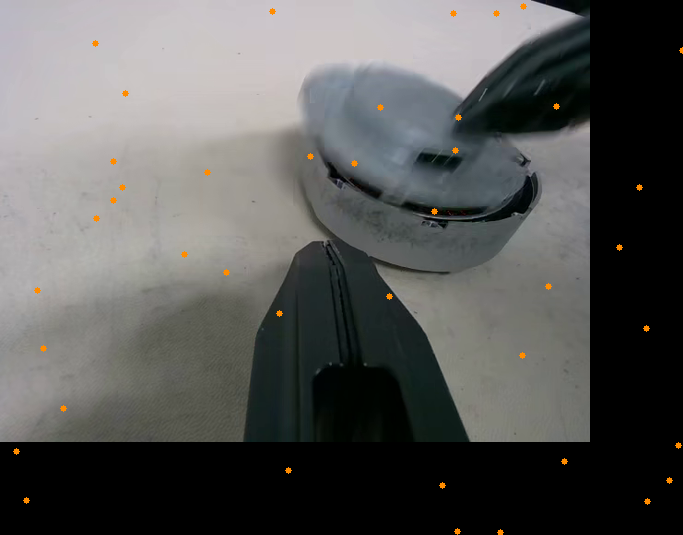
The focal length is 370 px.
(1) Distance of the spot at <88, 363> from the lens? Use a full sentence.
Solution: Judging by eye, the spot at <88, 363> is 9.0 cm from the camera.
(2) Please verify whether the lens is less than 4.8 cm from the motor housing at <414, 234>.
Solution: nope
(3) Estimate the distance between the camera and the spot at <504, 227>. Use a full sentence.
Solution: The distance between the lens and the spot at <504, 227> is 11.2 cm.
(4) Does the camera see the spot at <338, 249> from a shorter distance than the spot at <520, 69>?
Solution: yep
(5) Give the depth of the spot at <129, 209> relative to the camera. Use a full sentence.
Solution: Relative to the camera, the spot at <129, 209> sits at a depth of 12.5 cm.
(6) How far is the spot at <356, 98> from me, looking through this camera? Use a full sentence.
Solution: The spot at <356, 98> appears at a camera distance of 12.2 cm.
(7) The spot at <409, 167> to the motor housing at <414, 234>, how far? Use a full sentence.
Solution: Going straight from the spot at <409, 167> to the motor housing at <414, 234> covers 2.0 cm.
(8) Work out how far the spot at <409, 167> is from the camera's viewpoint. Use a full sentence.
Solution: Judging by eye, the spot at <409, 167> is 10.9 cm from the camera.
